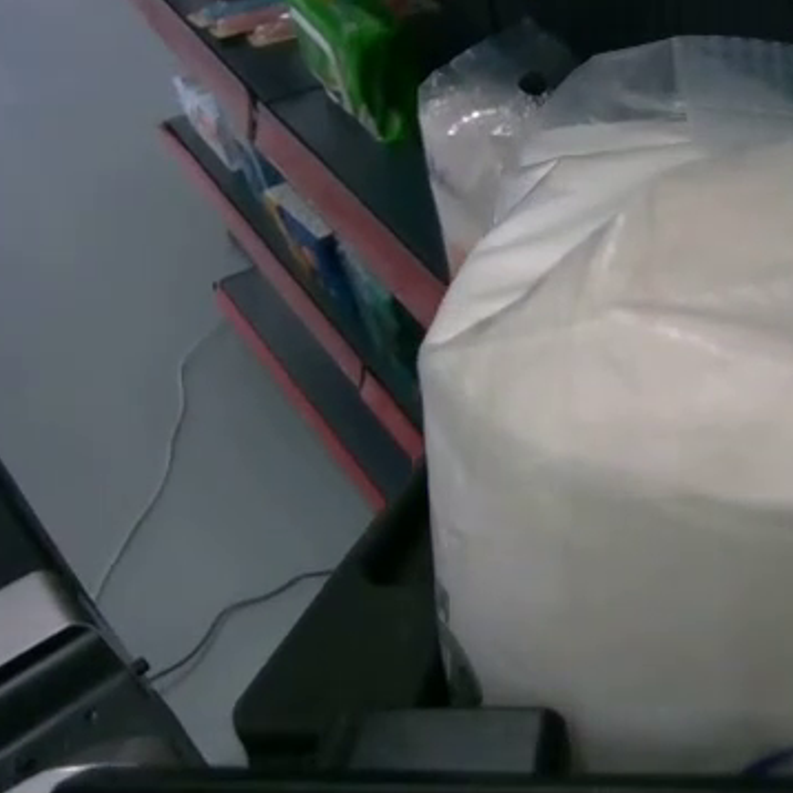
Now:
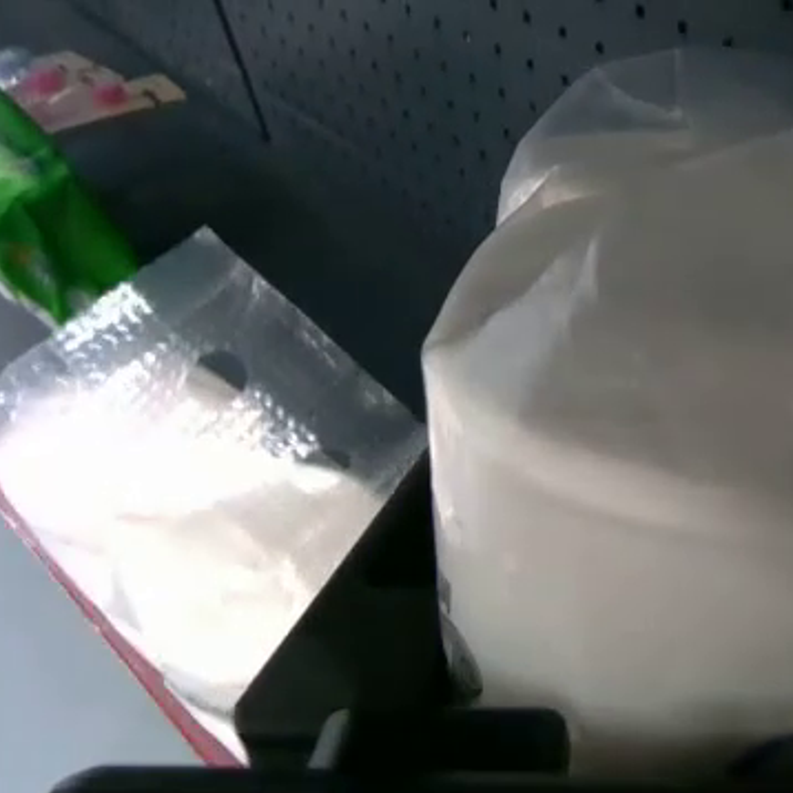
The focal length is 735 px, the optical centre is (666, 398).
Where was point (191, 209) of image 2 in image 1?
hidden
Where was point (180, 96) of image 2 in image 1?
[441, 10]
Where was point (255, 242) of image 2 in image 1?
hidden
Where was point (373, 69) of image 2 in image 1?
out of view
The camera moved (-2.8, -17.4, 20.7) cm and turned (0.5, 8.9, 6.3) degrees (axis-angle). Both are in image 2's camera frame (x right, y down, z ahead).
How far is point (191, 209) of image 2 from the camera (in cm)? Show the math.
Same point in image 1: hidden, so can't triangulate
Depth by eye ≈ 60.9 cm
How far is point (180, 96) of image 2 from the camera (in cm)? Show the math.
Same point in image 1: (441, 10)
Lens distortion: small
With the camera's turn undone = (441, 10) rotated by (-0.5, -8.9, -6.3) degrees = (265, 27)
Disparity in x = 265 − 180 = 85 px
Pixels from centre = 265 − 666 = -401 px
Depth = (focal length × move right − pixels from centre × move ahead) ÷ disparity = (735 × (-2.8) − (-401) × 20.7) ÷ 85 = (-2058 − (-8300.7)) ÷ 85 = 6242.7 ÷ 85 = 73.4 cm
